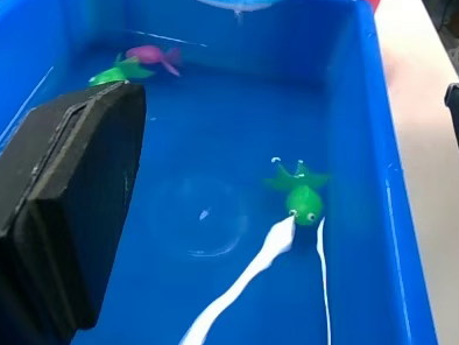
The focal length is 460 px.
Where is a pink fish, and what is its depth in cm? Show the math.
Pixel: (148, 55)
Opposite edges: (135, 47), (179, 63)
Span in the image = √((179 - 135)² + (63 - 47)²) = 47 px
Physical span ≈ 3.0 cm
Distance from the camera = focal length × physical span / span in the image = 460 × 3.0 / 47 = 29.4 cm
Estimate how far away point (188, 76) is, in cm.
30.2
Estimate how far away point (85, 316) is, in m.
0.068
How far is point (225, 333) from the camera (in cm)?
18.1
